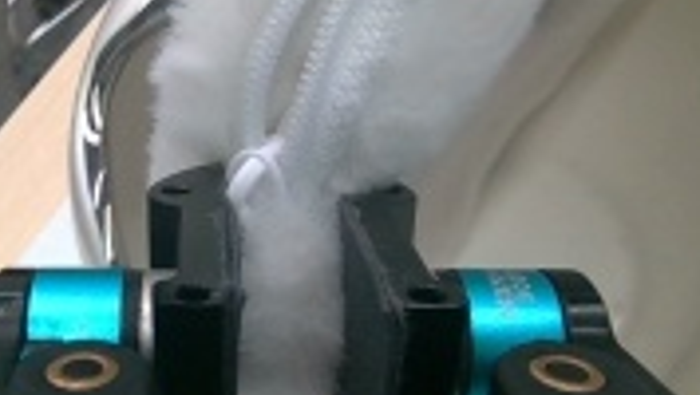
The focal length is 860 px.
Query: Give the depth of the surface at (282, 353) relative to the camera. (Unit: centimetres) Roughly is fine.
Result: I'd say 10 centimetres.
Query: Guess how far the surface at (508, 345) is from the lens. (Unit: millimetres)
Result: It's about 86 millimetres away.
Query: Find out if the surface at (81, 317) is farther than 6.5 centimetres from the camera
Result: Yep.
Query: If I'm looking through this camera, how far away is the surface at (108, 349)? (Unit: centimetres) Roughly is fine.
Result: Looks like 7 centimetres.
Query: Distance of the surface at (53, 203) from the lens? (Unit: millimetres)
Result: 292 millimetres from the camera.
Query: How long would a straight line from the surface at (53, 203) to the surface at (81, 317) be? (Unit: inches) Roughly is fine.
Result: I'd say 9 inches.
